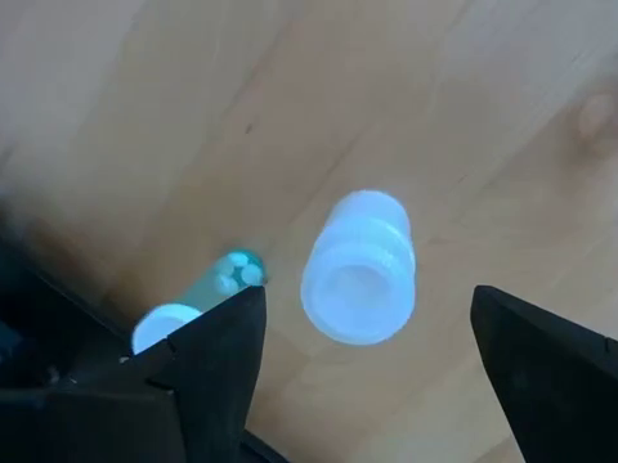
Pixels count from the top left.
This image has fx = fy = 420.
Q1. Distance of the teal glint at [234, 272] from the lens? No need to be exact. Don't use digits.
A1. Seven inches.

Q2. the camera and the white medicine bottle at [355, 269] more than 3 inches apart?
A2. Yes.

Q3. Taking 8 inches as the threshold, is the spot at [367, 142] beyond it from the camera?
A3. No.

Q4. Checking: how far is the spot at [483, 197] from my camera right now? No need to be exact. Don't use digits.
A4. Six inches.

Q5. depth of the spot at [4, 70]
No need to be exact. Don't use digits.
A5. Seven inches.

Q6. What depth would a depth sensor at the camera report for the spot at [101, 31]? No need to be exact. Don't use digits.
A6. Six inches.

